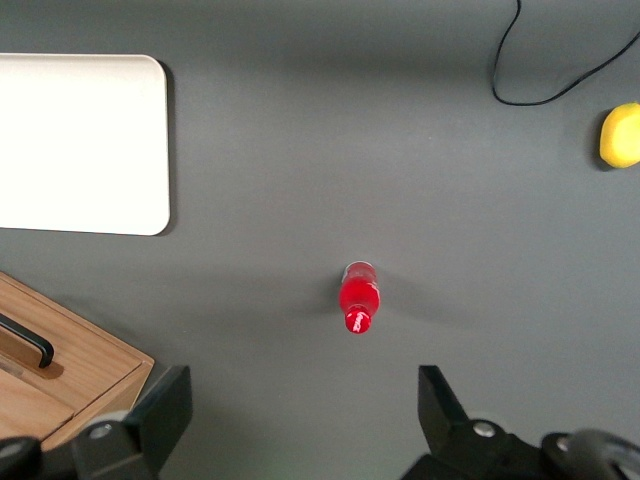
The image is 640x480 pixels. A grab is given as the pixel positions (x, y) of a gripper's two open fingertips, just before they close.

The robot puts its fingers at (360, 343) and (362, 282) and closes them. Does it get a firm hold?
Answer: Yes

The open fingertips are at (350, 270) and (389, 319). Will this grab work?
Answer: No

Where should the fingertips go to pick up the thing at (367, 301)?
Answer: [[329, 305], [389, 315]]

